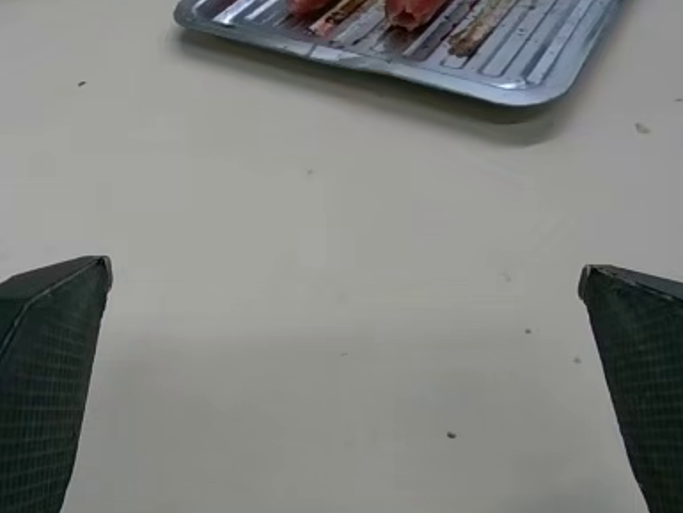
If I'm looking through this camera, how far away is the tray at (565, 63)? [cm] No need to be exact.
about 21 cm
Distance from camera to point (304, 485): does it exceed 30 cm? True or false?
false
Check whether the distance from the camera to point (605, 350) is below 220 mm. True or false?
true
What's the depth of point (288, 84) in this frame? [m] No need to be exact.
about 0.22 m
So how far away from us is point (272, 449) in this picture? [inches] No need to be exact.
about 5 in
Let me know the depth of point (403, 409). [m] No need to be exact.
about 0.14 m
